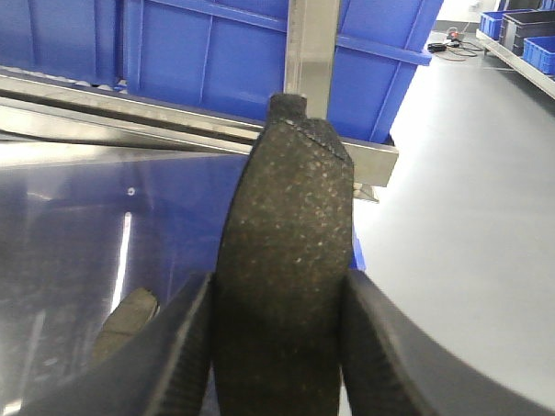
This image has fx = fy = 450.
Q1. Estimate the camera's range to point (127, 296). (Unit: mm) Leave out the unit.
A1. 407

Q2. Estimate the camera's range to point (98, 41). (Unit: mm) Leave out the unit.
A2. 713

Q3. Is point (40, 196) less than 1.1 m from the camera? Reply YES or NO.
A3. YES

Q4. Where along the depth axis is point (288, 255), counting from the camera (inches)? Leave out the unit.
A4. 4.5

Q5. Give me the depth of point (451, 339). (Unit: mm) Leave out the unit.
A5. 1400

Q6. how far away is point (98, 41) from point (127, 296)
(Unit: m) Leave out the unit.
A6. 0.482

